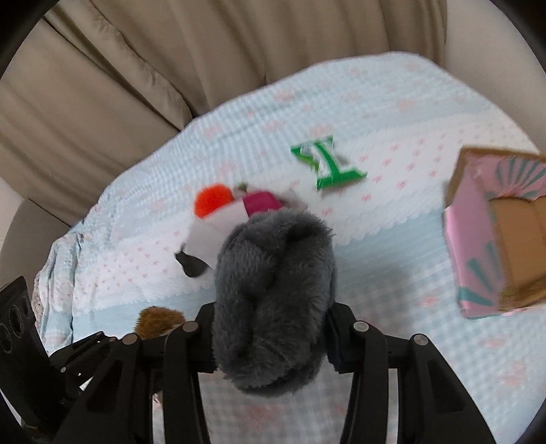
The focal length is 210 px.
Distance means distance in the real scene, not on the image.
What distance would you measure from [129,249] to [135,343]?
457 millimetres

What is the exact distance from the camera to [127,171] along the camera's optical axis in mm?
647

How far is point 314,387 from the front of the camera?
0.178 m

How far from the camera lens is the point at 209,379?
8.48 inches

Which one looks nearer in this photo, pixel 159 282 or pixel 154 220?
pixel 159 282

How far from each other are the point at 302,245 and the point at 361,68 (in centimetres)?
56.7

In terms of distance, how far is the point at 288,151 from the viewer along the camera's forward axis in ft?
1.225

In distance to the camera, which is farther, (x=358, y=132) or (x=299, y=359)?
(x=358, y=132)

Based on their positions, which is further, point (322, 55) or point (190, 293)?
point (322, 55)

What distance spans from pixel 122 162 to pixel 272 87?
645 mm

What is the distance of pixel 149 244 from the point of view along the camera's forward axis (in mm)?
389

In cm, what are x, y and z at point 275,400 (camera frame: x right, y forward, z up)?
(0.2, 18.1, -19.2)

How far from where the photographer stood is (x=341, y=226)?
0.264 metres

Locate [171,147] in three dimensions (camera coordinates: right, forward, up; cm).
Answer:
(-31.5, 55.6, 26.0)

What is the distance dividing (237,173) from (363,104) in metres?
0.315

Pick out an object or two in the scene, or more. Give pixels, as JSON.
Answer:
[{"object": "open pink box", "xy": [502, 232]}]

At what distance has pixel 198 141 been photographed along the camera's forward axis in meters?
0.481

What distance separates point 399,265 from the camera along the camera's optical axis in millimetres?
212
